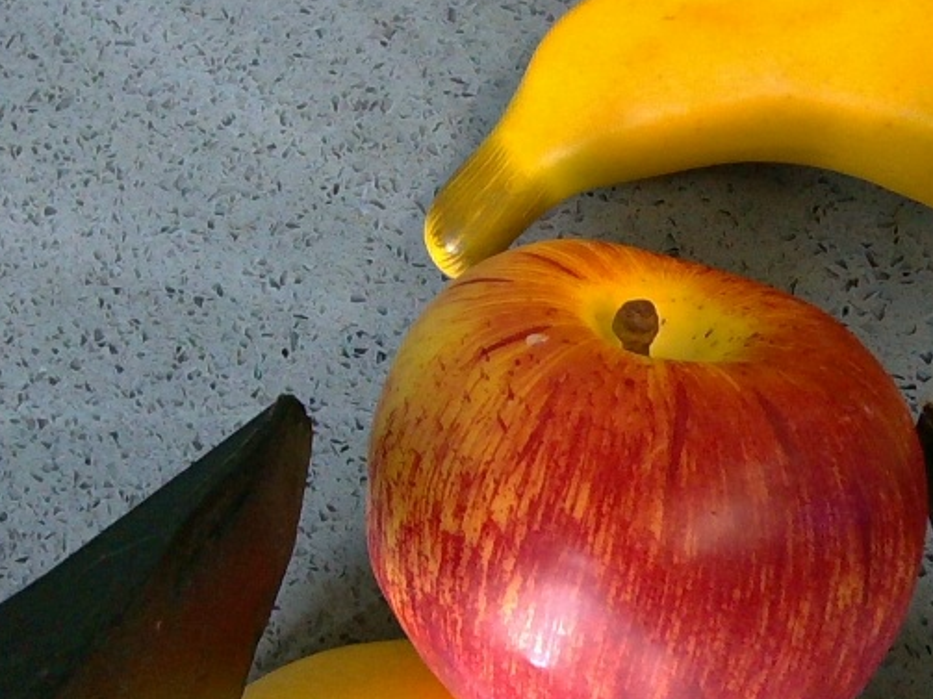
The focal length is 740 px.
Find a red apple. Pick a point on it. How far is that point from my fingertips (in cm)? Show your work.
Where the fingertips would meet: pixel (602, 424), depth: about 10.2 cm
Red apple: pixel (689, 521), depth: about 7.3 cm
Forward = object depth - fingertip depth = 7.3 - 10.2 = -2.9 cm
Right of the fingertips: about 0.6 cm
Down from the fingertips: about 0.4 cm
Straight-line distance = sqrt(forward^2 + right^2 + down^2) = sqrt((-2.9)^2 + 0.6^2 + 0.4^2) = 3.0 cm
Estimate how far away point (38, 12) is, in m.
0.205
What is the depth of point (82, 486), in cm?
17.2
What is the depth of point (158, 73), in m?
0.191
